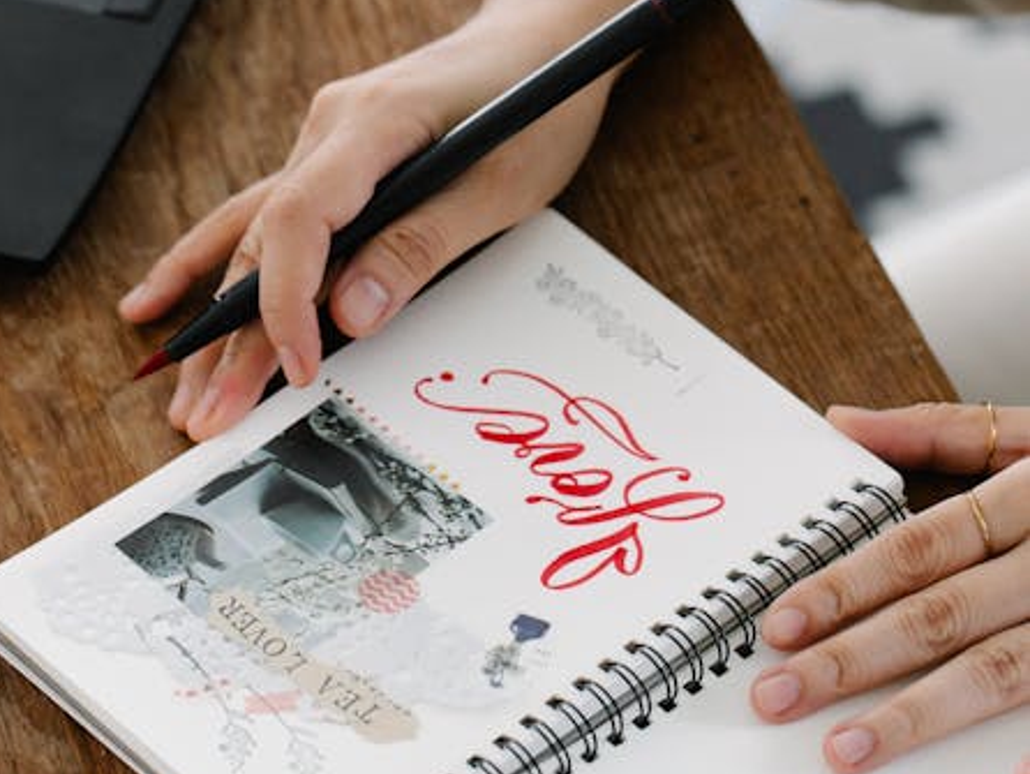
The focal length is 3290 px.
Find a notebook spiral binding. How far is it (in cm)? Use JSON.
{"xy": [615, 694], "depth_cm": 72.5}
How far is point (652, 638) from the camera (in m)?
0.733
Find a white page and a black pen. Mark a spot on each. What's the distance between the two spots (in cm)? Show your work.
White page: at (437, 588), depth ≈ 74.6 cm
Black pen: at (476, 139), depth ≈ 80.1 cm
Gap across the image ≈ 10.2 cm
Depth gap = 80.1 - 74.6 = 5.5 cm
Distance = √(gap across the image² + depth gap²) = √(10.2² + 5.5²) = 11.6 cm
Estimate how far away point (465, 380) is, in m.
0.784
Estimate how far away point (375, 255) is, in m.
0.796
